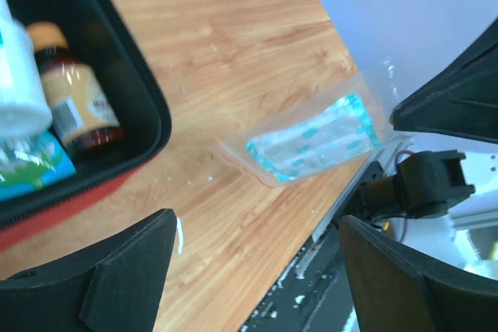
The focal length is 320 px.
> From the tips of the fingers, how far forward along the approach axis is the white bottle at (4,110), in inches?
2.5
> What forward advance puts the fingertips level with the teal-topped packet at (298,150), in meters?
0.077
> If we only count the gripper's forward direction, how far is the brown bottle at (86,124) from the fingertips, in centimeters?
8.9
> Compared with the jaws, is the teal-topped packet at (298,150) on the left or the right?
right
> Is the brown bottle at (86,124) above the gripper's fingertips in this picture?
Yes.
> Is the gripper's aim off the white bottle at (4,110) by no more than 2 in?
No.
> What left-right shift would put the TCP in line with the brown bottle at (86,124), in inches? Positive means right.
-4.8
